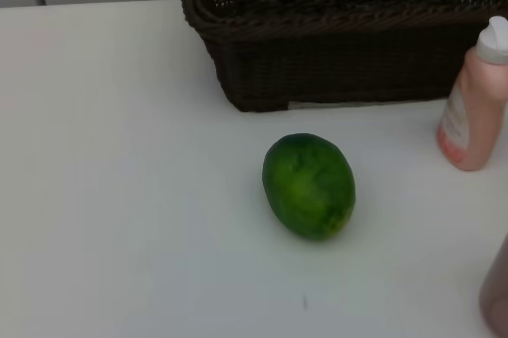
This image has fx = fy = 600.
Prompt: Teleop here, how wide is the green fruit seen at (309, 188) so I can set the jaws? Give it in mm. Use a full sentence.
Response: The estimated width of the green fruit seen at (309, 188) is 64 millimeters.

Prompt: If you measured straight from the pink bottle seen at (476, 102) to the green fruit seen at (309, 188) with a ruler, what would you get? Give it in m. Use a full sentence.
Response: The 3D distance between the pink bottle seen at (476, 102) and the green fruit seen at (309, 188) comes to 0.140 meters.

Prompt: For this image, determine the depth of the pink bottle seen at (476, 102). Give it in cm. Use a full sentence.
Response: In camera coordinates, the pink bottle seen at (476, 102) has a depth of 44.2 centimeters.

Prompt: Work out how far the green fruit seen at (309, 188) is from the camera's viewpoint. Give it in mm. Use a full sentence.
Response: Measured from the camera, the green fruit seen at (309, 188) is 420 millimeters away.

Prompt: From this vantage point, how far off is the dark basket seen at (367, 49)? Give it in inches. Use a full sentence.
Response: Along the camera's viewing axis, the dark basket seen at (367, 49) is 18.8 inches out.

